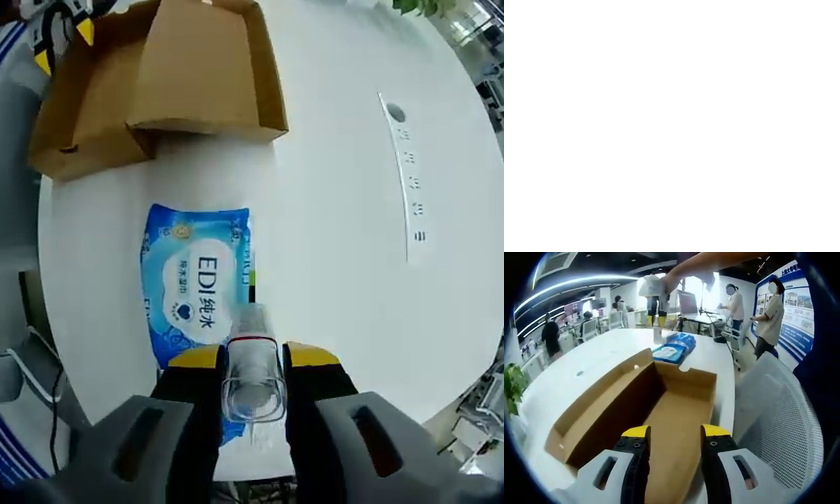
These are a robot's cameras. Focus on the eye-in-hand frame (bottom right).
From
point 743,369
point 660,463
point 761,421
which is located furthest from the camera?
point 743,369

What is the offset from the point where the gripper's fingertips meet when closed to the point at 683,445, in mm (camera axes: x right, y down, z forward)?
(18, 84, 64)

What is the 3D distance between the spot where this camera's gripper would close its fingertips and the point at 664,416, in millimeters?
127

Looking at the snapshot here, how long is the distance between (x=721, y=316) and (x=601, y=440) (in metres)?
2.486

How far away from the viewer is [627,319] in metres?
3.149

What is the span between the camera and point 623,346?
0.575m

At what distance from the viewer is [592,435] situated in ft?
0.383

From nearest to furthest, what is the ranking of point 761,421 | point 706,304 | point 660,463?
1. point 660,463
2. point 761,421
3. point 706,304

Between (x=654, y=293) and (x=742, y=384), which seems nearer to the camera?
(x=654, y=293)

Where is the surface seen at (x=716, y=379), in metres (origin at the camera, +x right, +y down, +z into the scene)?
(0.081, 0.005, 0.213)

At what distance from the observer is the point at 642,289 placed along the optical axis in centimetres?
24.7

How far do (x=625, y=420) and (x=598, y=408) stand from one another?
0.338 ft

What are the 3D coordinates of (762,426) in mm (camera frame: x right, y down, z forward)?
(192, 111, 172)

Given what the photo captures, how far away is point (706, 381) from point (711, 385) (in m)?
0.017

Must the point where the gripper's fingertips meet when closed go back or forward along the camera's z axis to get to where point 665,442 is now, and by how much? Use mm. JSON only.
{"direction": "forward", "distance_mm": 68}

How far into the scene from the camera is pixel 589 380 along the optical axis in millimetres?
330

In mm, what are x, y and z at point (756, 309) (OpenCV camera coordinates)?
(3076, -2603, 2766)

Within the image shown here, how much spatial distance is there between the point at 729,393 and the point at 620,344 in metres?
0.642

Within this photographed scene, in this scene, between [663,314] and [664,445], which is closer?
[664,445]

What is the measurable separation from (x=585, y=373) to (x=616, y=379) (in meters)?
0.217

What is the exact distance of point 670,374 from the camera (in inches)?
10.61

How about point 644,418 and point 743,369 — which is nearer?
point 644,418

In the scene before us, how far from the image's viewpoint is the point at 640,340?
65.9cm

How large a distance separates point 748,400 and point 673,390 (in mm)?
212

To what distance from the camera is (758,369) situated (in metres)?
0.261

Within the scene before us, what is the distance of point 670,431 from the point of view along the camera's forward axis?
21.4cm

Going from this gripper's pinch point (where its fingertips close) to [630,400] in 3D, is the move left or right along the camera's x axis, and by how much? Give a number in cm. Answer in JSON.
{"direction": "left", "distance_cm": 8.8}
